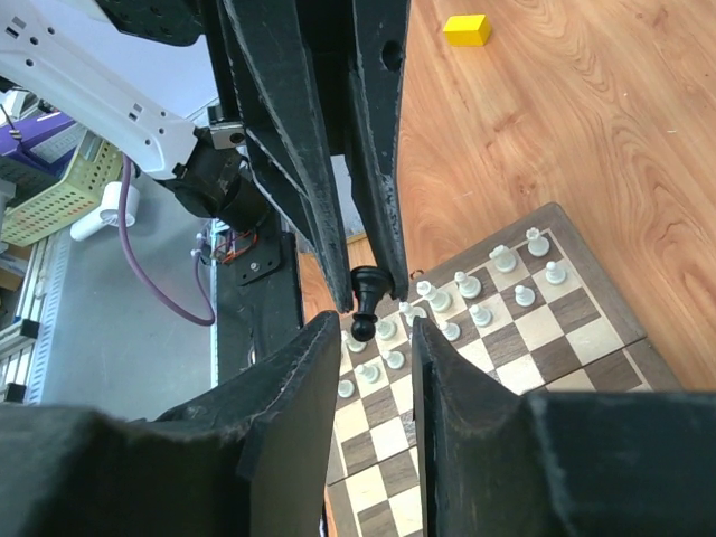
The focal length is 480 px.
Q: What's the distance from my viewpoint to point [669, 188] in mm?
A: Approximately 392 millimetres
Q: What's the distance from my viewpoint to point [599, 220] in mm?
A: Approximately 413 millimetres
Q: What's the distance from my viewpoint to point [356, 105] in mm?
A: Approximately 157 millimetres
